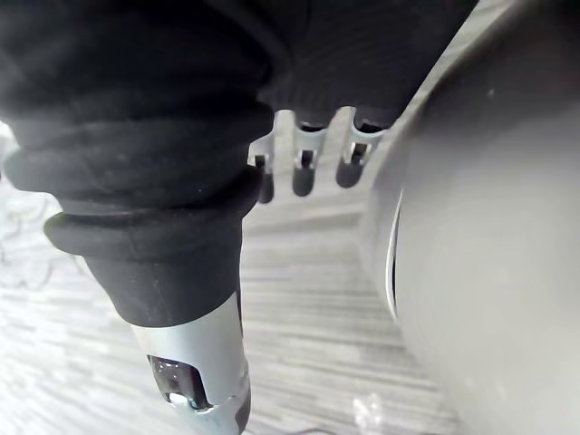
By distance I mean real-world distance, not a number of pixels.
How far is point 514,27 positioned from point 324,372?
27.11 inches

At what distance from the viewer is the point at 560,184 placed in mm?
103

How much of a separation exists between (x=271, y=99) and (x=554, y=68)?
0.115 m

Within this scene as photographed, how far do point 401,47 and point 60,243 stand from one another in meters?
0.090

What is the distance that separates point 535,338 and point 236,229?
0.132m

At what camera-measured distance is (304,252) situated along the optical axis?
72.7 cm

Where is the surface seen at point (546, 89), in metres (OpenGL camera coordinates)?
(0.105, 0.056, -0.107)

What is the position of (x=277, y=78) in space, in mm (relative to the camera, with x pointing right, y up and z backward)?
(-1, 36, -66)

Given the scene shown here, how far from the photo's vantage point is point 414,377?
566 millimetres

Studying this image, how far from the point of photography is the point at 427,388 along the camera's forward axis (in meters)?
0.552

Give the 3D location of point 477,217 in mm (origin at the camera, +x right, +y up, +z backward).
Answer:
(92, 5, -129)

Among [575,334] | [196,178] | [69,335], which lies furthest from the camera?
[69,335]

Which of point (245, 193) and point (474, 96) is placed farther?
point (474, 96)

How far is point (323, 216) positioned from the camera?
2.325 ft

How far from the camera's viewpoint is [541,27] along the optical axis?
0.361 feet

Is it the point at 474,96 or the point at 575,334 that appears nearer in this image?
the point at 575,334

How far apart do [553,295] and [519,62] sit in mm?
99

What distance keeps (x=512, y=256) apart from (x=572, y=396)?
56mm

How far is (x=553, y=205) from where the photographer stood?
10.4 centimetres

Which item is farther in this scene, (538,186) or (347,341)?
(347,341)

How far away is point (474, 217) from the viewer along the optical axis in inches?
5.13

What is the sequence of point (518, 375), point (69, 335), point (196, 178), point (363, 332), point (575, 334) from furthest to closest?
point (69, 335), point (363, 332), point (518, 375), point (575, 334), point (196, 178)

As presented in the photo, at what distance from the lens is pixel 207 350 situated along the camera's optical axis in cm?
6.7
